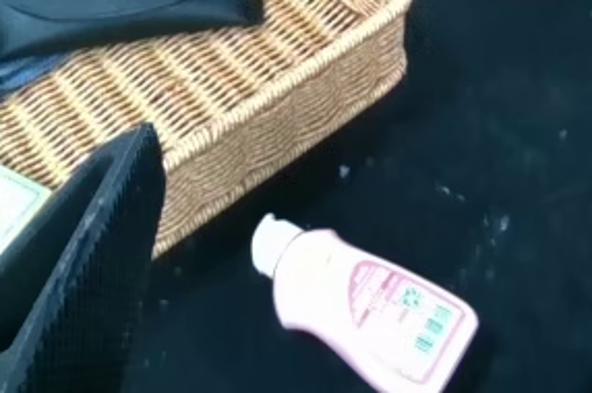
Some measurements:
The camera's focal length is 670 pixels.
Q1. Starting at the middle of the photo, does the path to the bottle located at <398, 327> head away from or towards the right border? Return JSON.
A1. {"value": "towards"}

Q2. If the camera were level and pointing due south, would the bottle located at <398, 327> be toward the east or west? Return JSON.
A2. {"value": "west"}

